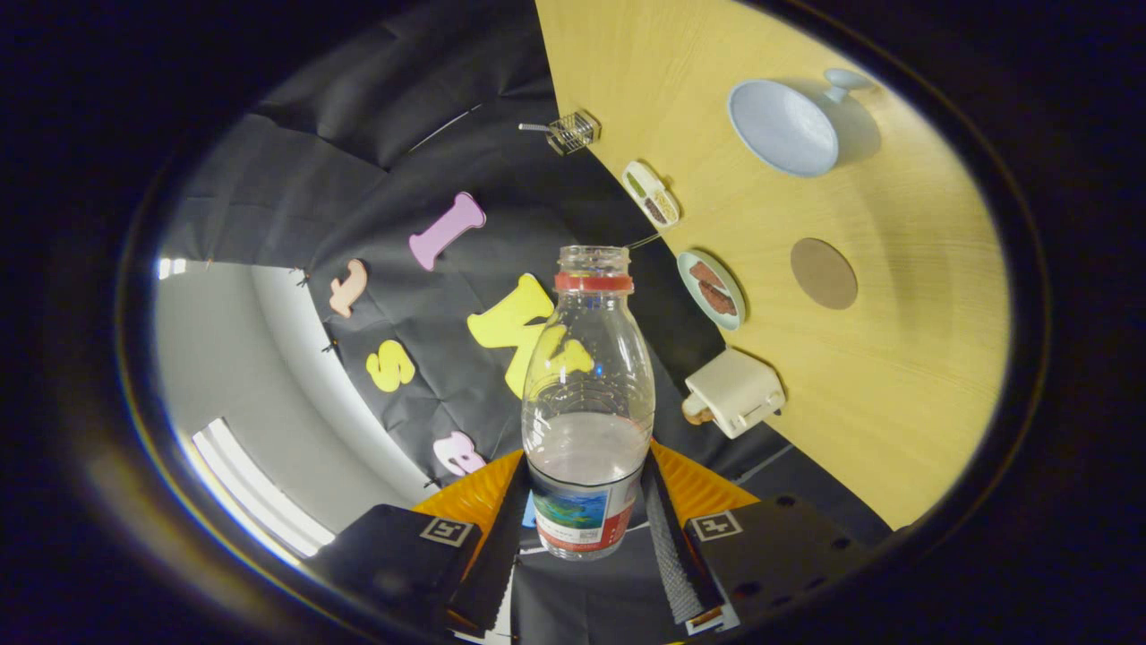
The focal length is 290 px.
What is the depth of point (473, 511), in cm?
8.0
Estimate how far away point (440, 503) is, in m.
0.08
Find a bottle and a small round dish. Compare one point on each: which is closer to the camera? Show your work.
Bottle: at (591, 395), depth ≈ 10.2 cm
Small round dish: at (718, 296), depth ≈ 55.8 cm
Depths: 10.2 < 55.8
Answer: bottle
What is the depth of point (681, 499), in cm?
8.5
